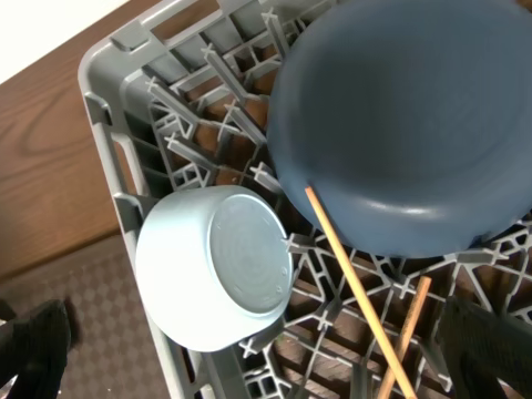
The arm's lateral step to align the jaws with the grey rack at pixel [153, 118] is 11.0 cm left.
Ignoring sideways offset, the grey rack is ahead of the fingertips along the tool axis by 30.1 cm.
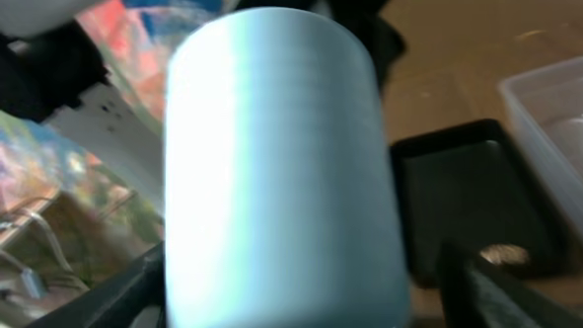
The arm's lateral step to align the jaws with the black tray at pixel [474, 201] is 23.1 cm right.
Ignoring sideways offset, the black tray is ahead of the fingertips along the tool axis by 31.6 cm.
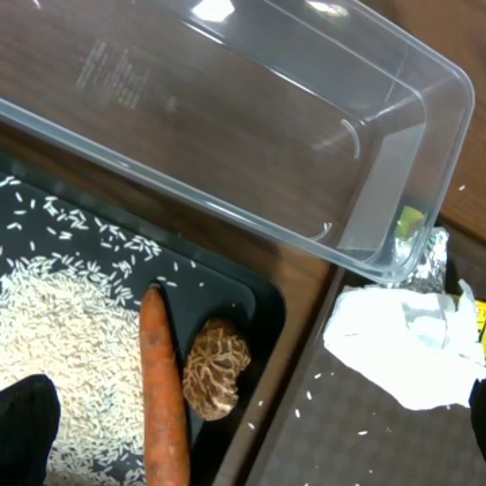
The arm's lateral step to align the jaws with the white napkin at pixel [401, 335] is 9.5 cm right.
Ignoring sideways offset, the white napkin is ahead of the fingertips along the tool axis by 17.9 cm.
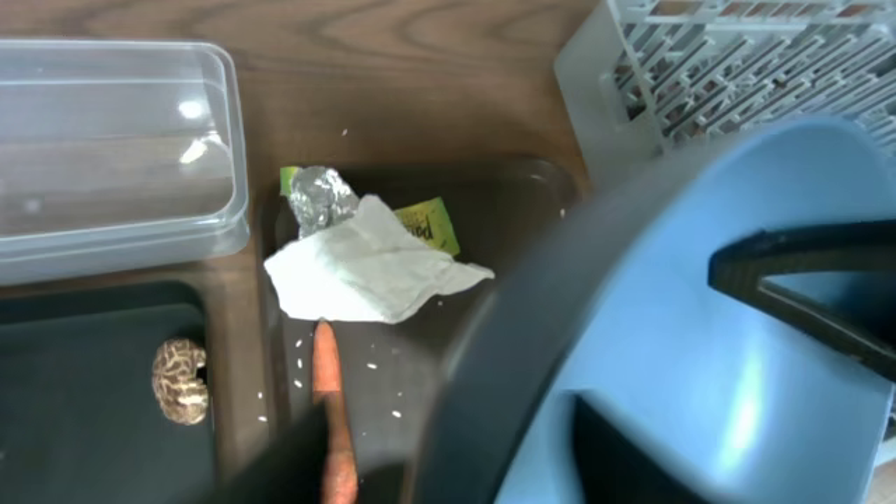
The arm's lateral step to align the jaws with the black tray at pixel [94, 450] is 24.0 cm left.
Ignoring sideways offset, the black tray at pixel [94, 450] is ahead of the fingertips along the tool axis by 14.2 cm.
